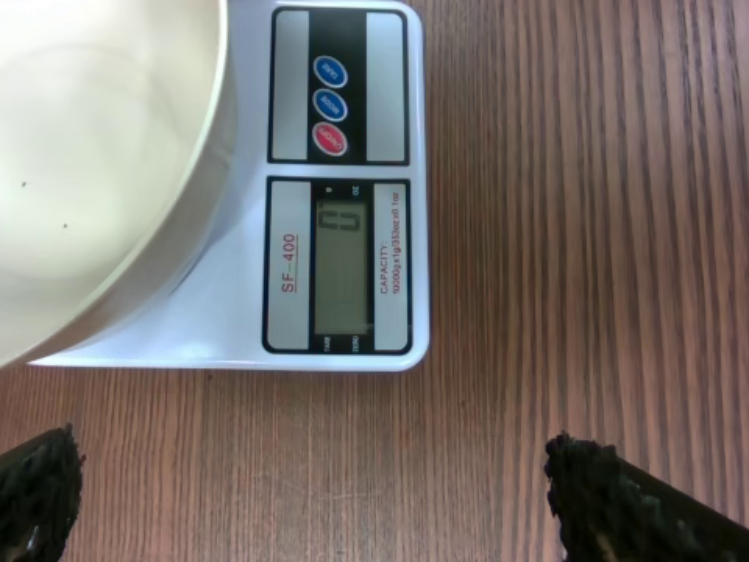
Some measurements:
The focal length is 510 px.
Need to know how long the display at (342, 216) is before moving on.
About 5.2 centimeters.
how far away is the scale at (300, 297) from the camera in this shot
About 19.1 centimeters.
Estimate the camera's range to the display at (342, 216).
About 19.6 centimeters.
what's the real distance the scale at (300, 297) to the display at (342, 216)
About 3.5 centimeters.
